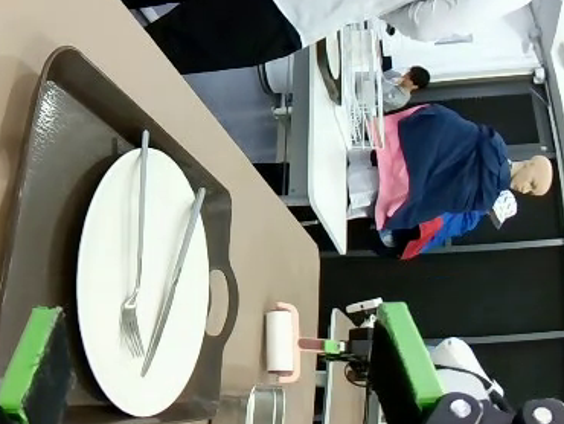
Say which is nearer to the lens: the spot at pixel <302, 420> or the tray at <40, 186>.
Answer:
The tray at <40, 186>, by the look of it.
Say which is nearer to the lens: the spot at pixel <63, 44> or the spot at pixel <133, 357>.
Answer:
The spot at pixel <63, 44>, by the look of it.
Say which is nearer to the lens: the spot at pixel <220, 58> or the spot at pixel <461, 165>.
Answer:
The spot at pixel <220, 58>, by the look of it.
